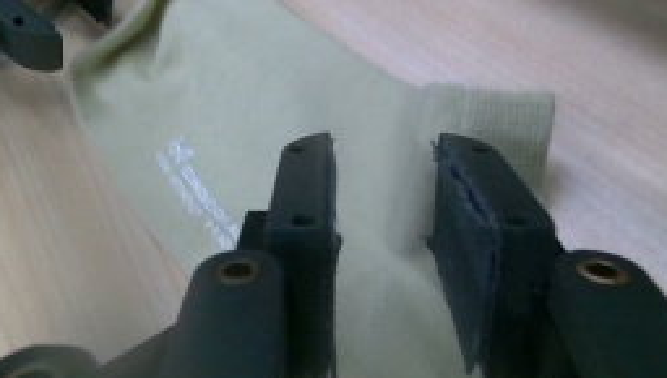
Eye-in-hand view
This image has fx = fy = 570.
(1) From the camera, how far is pixel (x=587, y=306) in centimeters?
Solution: 5.9 centimetres
(2) What is the depth separation between pixel (x=467, y=256) and pixel (x=196, y=144), the farther of the two in centimeters?
Solution: 9.2 centimetres
(3) What distance is pixel (x=595, y=108) from the camera at in centimeters?
Solution: 12.7 centimetres
